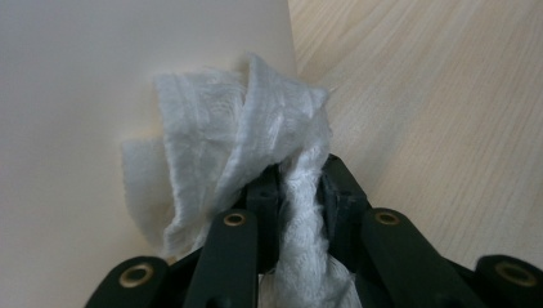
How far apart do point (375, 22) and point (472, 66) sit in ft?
0.201

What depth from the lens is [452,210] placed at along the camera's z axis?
117 millimetres

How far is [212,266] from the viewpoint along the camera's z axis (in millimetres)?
55

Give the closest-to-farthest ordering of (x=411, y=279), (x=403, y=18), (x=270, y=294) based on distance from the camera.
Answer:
1. (x=411, y=279)
2. (x=270, y=294)
3. (x=403, y=18)

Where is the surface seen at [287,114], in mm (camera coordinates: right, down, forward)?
(5, -12, 87)

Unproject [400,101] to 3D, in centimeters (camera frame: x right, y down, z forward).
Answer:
(6.8, -2.8, 14.5)

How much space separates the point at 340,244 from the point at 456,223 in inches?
2.68

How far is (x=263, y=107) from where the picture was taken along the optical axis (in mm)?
83

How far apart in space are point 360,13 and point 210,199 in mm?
160

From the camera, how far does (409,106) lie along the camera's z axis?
14.3cm

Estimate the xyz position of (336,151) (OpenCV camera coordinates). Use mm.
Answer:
(33, -1, 141)

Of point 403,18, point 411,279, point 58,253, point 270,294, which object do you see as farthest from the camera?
point 403,18

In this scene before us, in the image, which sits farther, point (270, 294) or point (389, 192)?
point (389, 192)

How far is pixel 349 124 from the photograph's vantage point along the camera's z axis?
0.481 feet

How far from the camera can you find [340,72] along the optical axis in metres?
0.162

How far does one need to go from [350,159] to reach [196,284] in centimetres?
10.4

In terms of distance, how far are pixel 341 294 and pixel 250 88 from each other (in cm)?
6.3

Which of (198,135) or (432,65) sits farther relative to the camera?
(432,65)

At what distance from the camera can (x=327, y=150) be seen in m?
0.096

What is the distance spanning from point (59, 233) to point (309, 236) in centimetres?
12.6

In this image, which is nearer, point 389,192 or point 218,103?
point 218,103

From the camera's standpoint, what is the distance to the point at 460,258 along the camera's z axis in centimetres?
10.9

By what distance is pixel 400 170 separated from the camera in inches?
5.11
